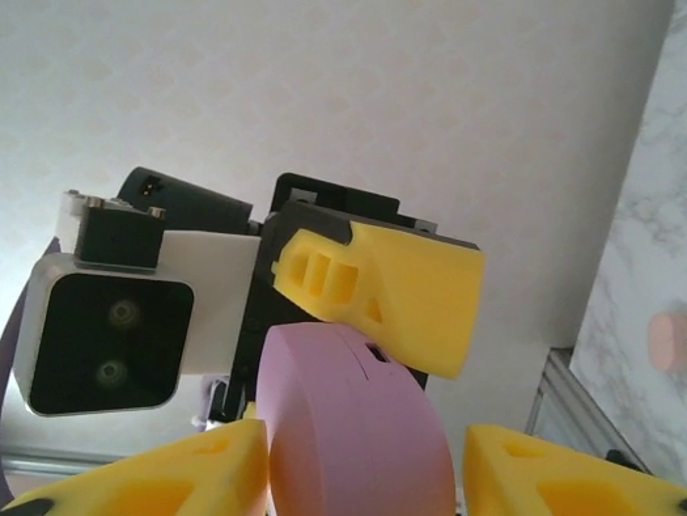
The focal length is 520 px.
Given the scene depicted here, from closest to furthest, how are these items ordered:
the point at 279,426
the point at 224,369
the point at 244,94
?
the point at 279,426
the point at 224,369
the point at 244,94

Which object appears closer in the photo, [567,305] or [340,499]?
[340,499]

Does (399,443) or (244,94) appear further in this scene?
(244,94)

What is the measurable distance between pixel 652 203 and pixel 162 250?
1.921ft

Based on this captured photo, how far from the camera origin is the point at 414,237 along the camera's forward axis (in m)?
0.112

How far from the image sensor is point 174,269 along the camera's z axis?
16.9 cm

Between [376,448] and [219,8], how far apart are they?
656mm

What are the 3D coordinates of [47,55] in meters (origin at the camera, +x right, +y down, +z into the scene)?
(-0.360, -0.247, 0.636)

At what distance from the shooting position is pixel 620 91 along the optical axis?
0.668 m

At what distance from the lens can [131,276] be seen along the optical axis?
0.485ft

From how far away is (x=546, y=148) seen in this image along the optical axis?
691 mm

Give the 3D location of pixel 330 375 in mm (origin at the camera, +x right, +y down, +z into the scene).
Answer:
(-2, 20, 89)

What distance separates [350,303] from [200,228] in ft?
0.442

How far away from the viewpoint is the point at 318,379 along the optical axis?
88 millimetres

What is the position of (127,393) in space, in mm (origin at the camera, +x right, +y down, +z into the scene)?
(-63, 40, 153)

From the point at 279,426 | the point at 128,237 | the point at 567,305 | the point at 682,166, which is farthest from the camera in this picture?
the point at 567,305

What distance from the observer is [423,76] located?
657mm

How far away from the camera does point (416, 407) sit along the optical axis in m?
0.088

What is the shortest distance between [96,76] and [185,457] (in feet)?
2.241

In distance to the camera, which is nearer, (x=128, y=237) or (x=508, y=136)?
(x=128, y=237)

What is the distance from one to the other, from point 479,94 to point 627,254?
27.5 centimetres

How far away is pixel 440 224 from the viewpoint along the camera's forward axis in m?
0.719

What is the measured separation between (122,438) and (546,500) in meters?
0.900
